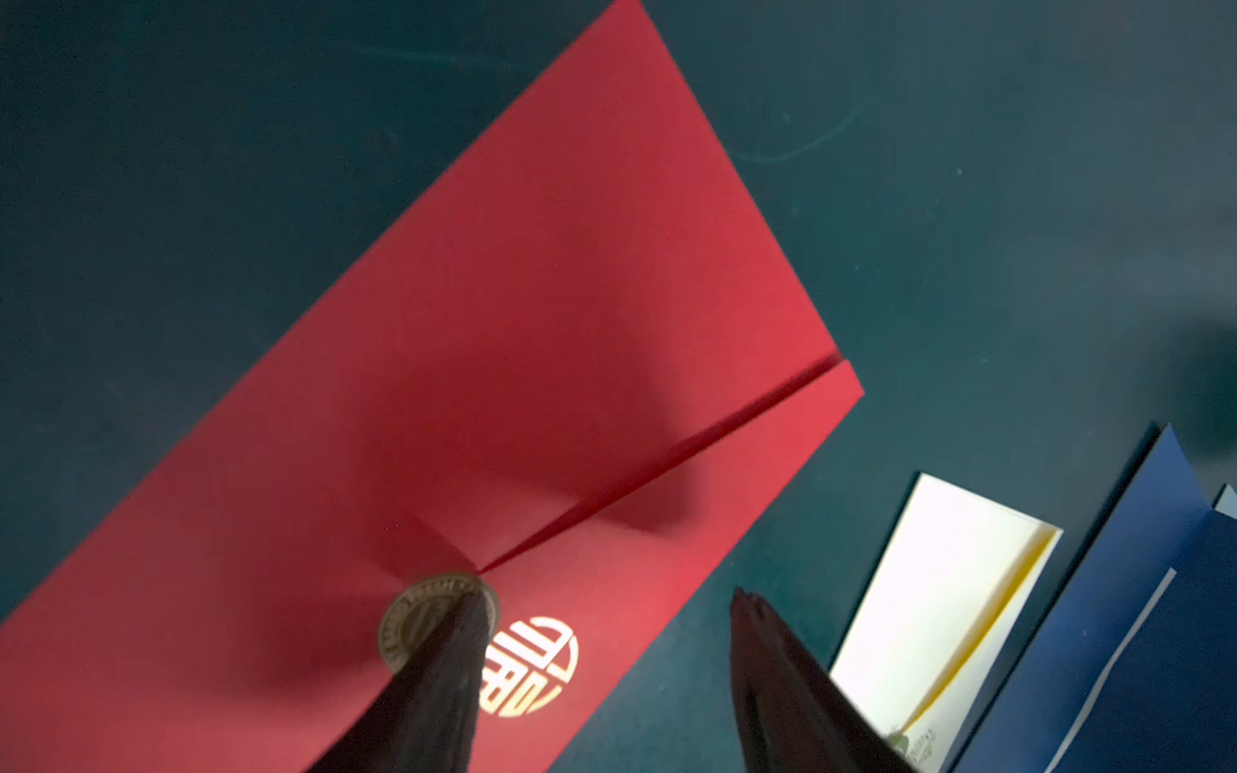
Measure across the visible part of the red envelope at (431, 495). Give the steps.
Physical size ≈ 10.9 cm
Endpoints: (276, 344), (619, 680)
Size in pixels = sqrt((619 - 276)^2 + (680 - 344)^2) = 480 px
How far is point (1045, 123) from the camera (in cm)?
12.9
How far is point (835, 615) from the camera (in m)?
0.146
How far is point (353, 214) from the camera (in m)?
0.072
